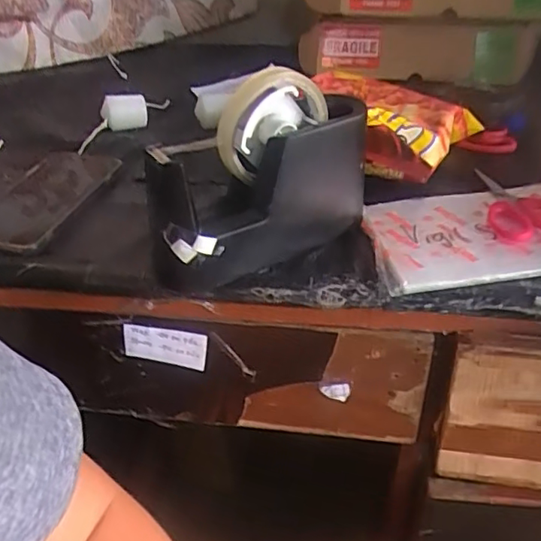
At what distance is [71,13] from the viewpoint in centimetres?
80.3

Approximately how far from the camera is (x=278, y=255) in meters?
0.442

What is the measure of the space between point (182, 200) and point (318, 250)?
122mm

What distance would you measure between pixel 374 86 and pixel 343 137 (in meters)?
0.202

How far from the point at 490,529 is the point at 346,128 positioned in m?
0.436

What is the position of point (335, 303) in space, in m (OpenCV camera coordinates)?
(0.048, 0.024, 0.423)

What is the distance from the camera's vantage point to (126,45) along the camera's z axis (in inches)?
33.52

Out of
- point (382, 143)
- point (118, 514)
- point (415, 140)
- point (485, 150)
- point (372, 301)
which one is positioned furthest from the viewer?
point (485, 150)

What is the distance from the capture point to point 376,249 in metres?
0.451

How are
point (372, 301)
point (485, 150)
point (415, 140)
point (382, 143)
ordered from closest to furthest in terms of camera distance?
point (372, 301) → point (382, 143) → point (415, 140) → point (485, 150)

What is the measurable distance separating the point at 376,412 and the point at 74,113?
472mm

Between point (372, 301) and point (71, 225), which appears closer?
point (372, 301)

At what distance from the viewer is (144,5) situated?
0.846 metres

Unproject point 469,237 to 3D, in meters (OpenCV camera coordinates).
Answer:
(0.160, -0.027, 0.461)

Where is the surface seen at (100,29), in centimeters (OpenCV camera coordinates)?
(-24.8, -35.1, 83.3)

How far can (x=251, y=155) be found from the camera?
41.4 cm

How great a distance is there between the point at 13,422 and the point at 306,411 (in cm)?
26.7

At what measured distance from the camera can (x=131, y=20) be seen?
2.766 feet

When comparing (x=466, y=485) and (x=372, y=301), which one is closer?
(x=372, y=301)

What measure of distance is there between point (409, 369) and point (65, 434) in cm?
25.7

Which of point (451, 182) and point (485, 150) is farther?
point (485, 150)

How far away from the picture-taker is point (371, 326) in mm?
436

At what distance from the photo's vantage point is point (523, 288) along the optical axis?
0.419m
